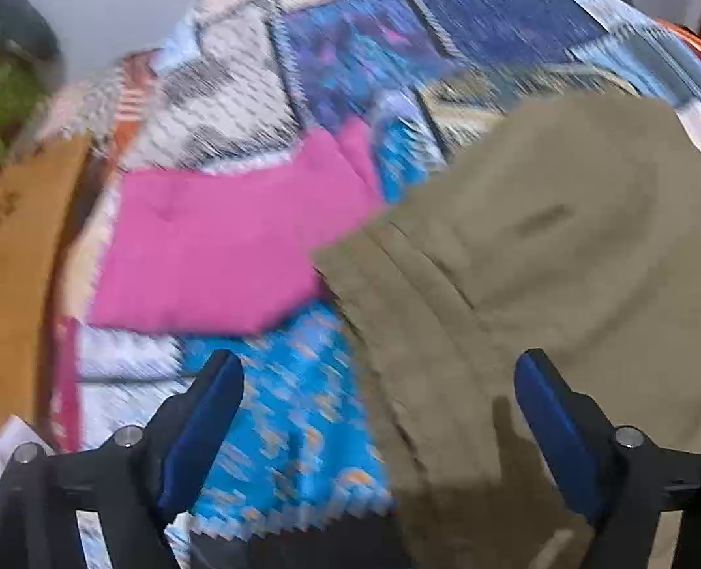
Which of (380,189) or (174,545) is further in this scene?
(380,189)

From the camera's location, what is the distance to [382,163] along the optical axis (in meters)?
0.275

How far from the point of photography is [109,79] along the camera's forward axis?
2.109 ft

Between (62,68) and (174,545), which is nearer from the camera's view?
(174,545)

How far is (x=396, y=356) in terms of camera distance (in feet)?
0.568

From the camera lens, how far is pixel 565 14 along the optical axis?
37.4 cm

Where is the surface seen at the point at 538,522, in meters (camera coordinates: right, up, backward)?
(0.066, -0.089, -0.115)

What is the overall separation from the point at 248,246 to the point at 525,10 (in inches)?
18.08

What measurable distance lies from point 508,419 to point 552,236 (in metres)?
0.090

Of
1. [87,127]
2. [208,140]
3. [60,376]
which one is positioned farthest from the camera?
[87,127]

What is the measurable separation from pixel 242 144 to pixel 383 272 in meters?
0.264

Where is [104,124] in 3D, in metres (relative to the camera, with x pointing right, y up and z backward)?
(-0.461, 0.281, -0.593)

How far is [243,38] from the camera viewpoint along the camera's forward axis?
0.433 m

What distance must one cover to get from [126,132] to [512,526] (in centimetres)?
74.2

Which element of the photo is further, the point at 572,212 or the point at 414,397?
the point at 572,212

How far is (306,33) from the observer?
1.402 feet

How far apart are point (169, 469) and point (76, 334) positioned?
0.260 metres

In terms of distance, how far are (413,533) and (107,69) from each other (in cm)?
94.2

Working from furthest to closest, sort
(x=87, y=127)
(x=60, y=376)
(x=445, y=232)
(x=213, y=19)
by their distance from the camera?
(x=87, y=127) > (x=213, y=19) > (x=60, y=376) > (x=445, y=232)

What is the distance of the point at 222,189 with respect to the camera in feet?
1.148

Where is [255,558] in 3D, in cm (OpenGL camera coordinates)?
(-5.5, -15.5, -18.3)

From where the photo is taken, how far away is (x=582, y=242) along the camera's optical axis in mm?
166

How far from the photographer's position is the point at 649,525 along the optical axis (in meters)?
0.044
